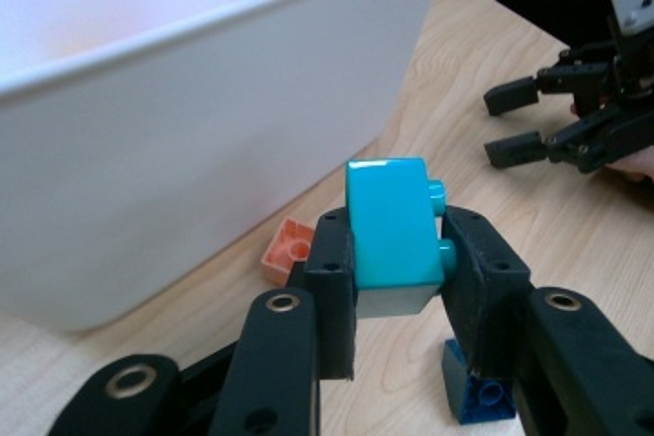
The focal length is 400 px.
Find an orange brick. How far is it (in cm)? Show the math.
Pixel: (287, 251)
Opposite edges: (270, 280), (302, 223)
Size in the image = √((302 − 270)² + (280 − 223)²) = 65 px
True size ≈ 3.6 cm
Depth = focal length × true size / size in the image = 400 × 3.6 / 65 = 22.2 cm
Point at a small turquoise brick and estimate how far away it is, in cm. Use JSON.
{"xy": [387, 229], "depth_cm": 9.7}
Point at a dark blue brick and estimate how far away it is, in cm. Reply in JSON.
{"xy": [473, 393], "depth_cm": 19.4}
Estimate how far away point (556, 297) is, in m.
0.070
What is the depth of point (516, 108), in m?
0.325
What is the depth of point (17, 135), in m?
0.091
